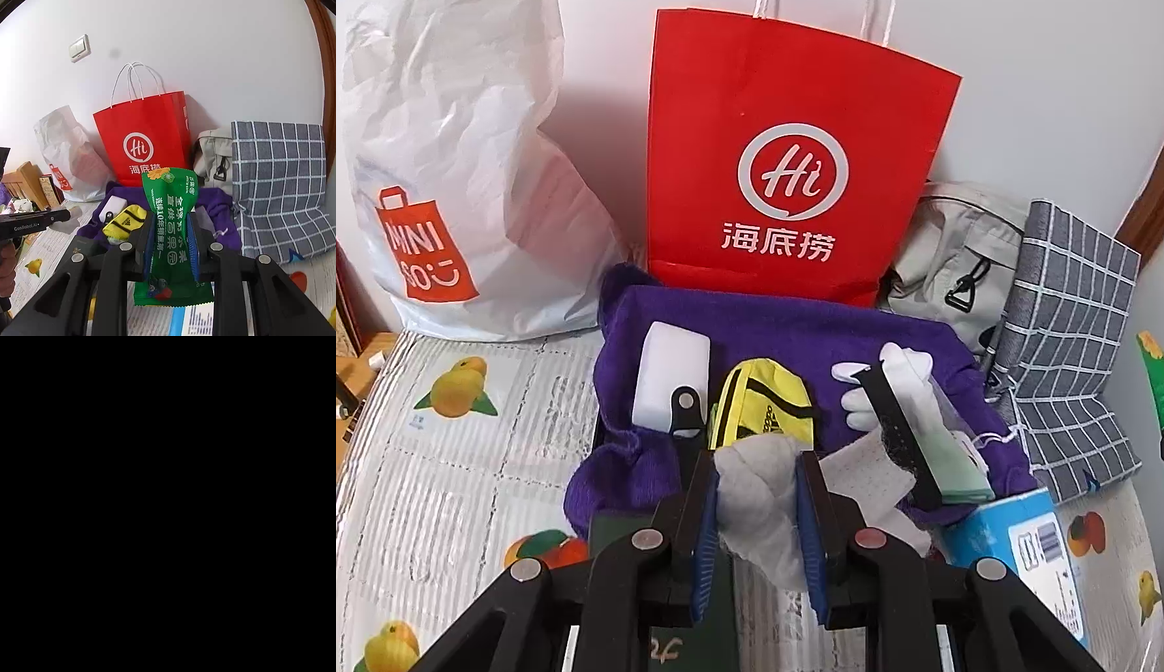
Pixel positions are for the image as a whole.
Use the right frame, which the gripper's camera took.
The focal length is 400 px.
- Is the white fruit-printed plastic sheet seen at 456,449 in front of the purple towel seen at 796,333, as seen from the camera? Return a boolean.
- true
- Please compare the orange logo seen at 428,253 and the dark green booklet seen at 691,644 and say which is nearer to the camera. Answer in a sentence.
- It's the dark green booklet.
- From where this photo was taken, how far away is the bunched white soft cloth seen at 762,495? Round it. Answer in a sentence.
- Its depth is about 11 centimetres.
- Who's farther from the camera here, the spot at 481,403 or the beige fabric backpack seen at 951,260? Answer in a sentence.
- The beige fabric backpack seen at 951,260 is more distant.
- How far away from the viewer does the spot at 1015,520 sit? Round it. Answer in a sentence.
- That's 22 centimetres.
